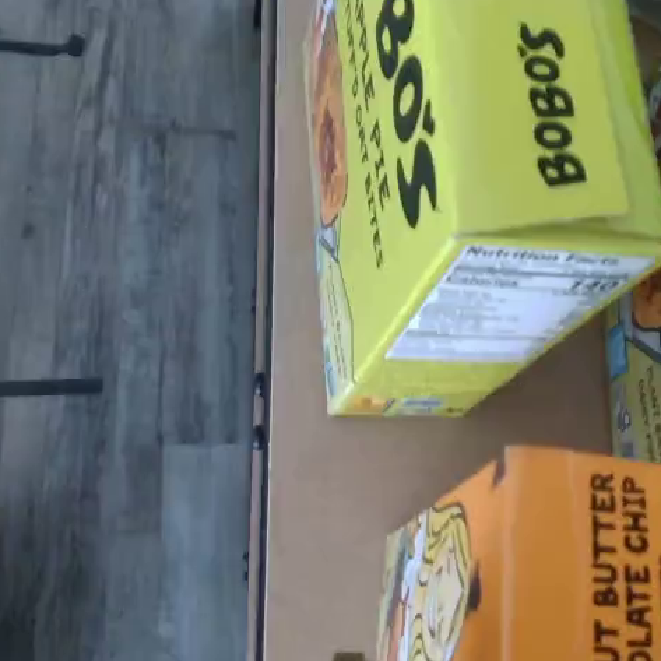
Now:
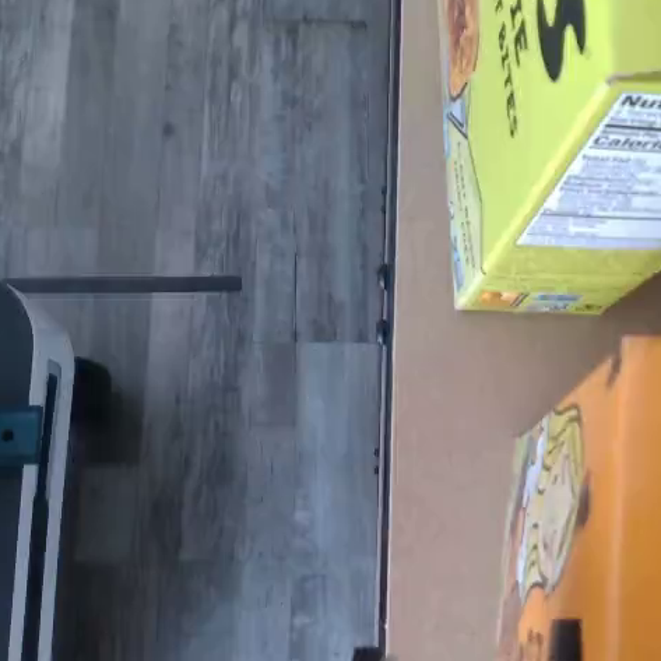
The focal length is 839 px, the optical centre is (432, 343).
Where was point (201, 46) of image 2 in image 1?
[66, 150]
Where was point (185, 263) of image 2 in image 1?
[42, 366]
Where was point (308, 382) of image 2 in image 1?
[173, 486]
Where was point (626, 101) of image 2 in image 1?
[470, 250]
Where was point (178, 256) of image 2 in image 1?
[34, 359]
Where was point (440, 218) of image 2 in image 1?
[313, 330]
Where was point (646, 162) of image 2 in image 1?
[490, 295]
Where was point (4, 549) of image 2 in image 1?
out of view
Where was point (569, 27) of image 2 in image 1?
[423, 187]
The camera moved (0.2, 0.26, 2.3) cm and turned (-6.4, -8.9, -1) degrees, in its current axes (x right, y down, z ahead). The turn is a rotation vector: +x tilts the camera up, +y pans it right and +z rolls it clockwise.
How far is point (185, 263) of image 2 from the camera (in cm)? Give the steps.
In image 1: (42, 366)
Lens distortion: small
With the camera's turn undone = (42, 366) rotated by (6.4, 8.9, 1) degrees = (190, 268)
Disparity in x = 190 - 185 = 5 px, too small to triangulate
Depth by eye: about 100.2 cm
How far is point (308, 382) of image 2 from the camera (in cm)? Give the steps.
In image 1: (173, 486)
Lens distortion: small
With the camera's turn undone = (173, 486) rotated by (6.4, 8.9, 1) degrees = (311, 384)
Disparity in x = 311 - 308 = 3 px, too small to triangulate
Depth by eye: about 98.1 cm
